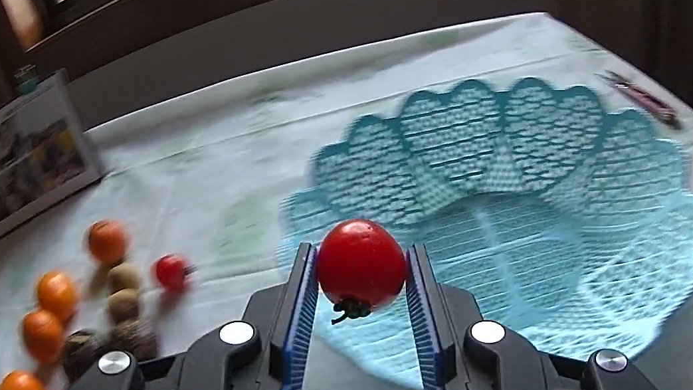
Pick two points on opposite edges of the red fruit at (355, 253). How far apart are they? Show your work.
True span ≈ 2.7 cm
Edge pixels: (343, 222), (376, 307)
Span in pixels = √((376 − 343)² + (307 − 222)²) = 91 px
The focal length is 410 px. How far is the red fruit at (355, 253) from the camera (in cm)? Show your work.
Depth = focal length × true span / span in pixels = 410 × 2.7 / 91 = 12.2 cm
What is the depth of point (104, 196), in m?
0.384
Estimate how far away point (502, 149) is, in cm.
26.5
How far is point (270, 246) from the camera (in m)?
0.271
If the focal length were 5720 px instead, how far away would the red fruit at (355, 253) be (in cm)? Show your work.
Depth = focal length × true span / span in pixels = 5720 × 2.7 / 91 = 169.7 cm
